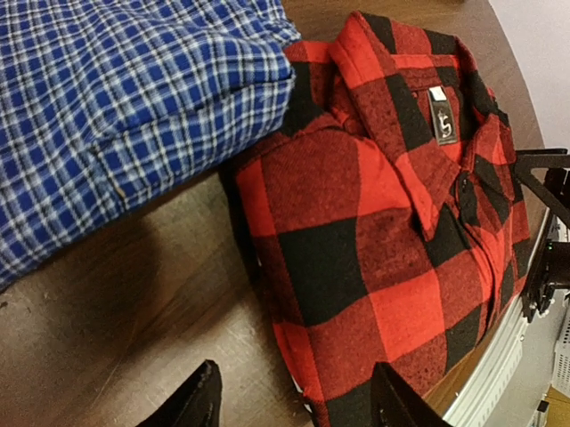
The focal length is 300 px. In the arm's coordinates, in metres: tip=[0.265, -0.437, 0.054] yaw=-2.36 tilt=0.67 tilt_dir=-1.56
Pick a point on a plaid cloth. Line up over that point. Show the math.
Plaid cloth: pixel (390, 233)
Spot straight below the gripper: (249, 337)
Error right in the image: about 0.056 m
Error up in the image: about 0.049 m
Image right, in the arm's axes = (cos(yaw), sin(yaw)) = (cos(-2.36), sin(-2.36)) = (-0.710, -0.704)
Image up, in the arm's axes = (-sin(yaw), cos(yaw)) = (0.704, -0.710)
Move = error right * image right + error up * image up = 0.056 * (-0.710, -0.704) + 0.049 * (0.704, -0.710) = (-0.005, -0.074) m
Goal = tip + move = (0.265, -0.437) + (-0.005, -0.074) = (0.260, -0.511) m
Distance to move = sqrt((-0.005)^2 + (-0.074)^2) = 0.074 m
Lined up before the move (within 0.02 m)? 0.074 >= 0.02, so no
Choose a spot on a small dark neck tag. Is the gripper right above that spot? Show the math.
Small dark neck tag: pixel (442, 115)
Spot straight below the gripper: (249, 337)
Error right in the image: about 0.111 m
Error up in the image: about 0.122 m
Image right, in the arm's axes = (cos(yaw), sin(yaw)) = (cos(-2.36), sin(-2.36)) = (-0.710, -0.704)
Image up, in the arm's axes = (-sin(yaw), cos(yaw)) = (0.704, -0.710)
Move = error right * image right + error up * image up = 0.111 * (-0.710, -0.704) + 0.122 * (0.704, -0.710) = (0.007, -0.165) m
Goal = tip + move = (0.265, -0.437) + (0.007, -0.165) = (0.272, -0.602) m
Distance to move = sqrt(0.007^2 + (-0.165)^2) = 0.165 m
Lined up (within 0.02 m)? 0.165 >= 0.02, so no
